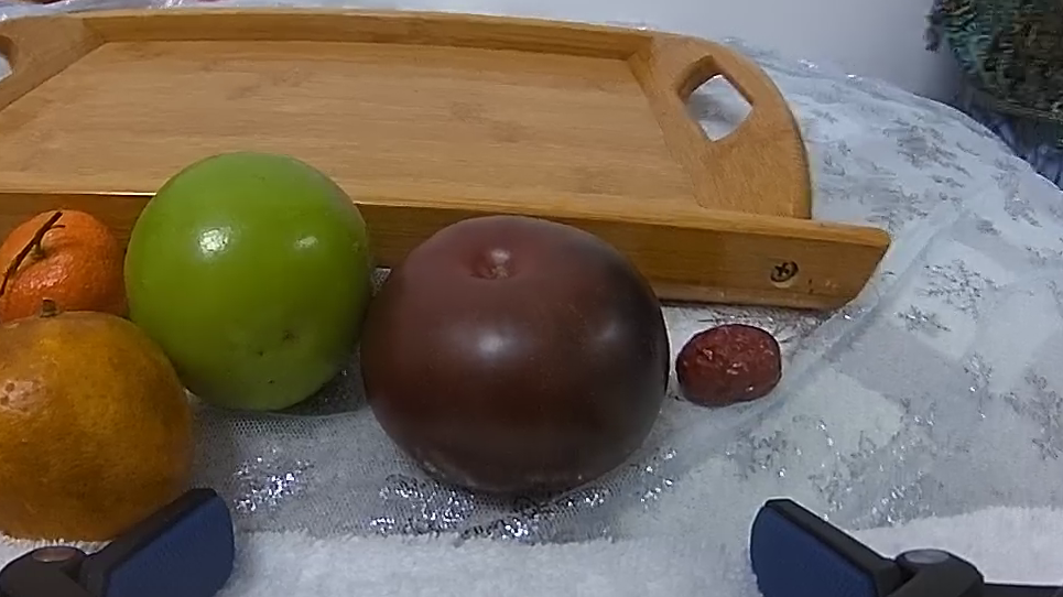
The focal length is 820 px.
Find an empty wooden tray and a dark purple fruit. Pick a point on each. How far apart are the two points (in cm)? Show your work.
Empty wooden tray: at (337, 127), depth ≈ 30.9 cm
Dark purple fruit: at (516, 369), depth ≈ 14.9 cm
Gap across the image ≈ 10.4 cm
Depth gap = 30.9 - 14.9 = 16.0 cm
Straight-line distance = sqrt(gap across the image^2 + depth gap^2) = sqrt(10.4^2 + 16.0^2) = 19.1 cm
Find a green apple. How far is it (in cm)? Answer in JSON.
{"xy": [249, 281], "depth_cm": 16.1}
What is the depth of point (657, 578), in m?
0.142
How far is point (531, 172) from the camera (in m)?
0.281
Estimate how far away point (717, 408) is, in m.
0.194
